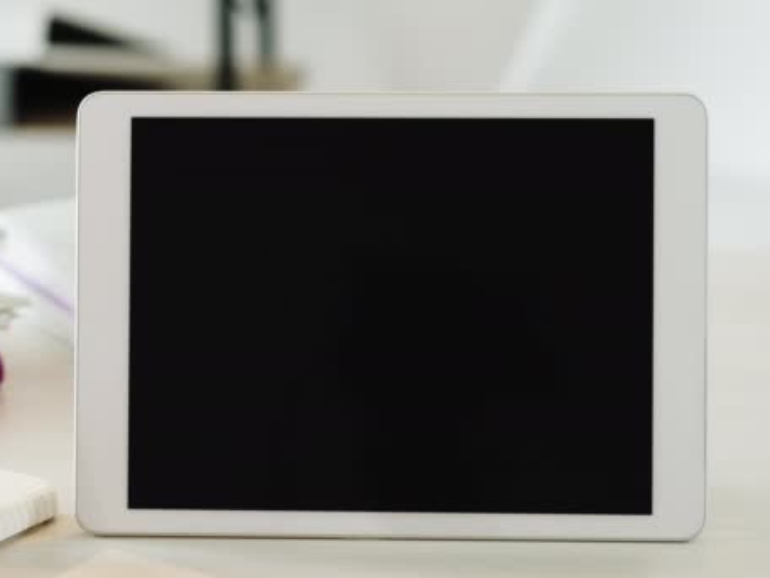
real length of the white tablet?
=> About 246 mm
Estimate the camera's range to the white tablet.
=> About 801 mm
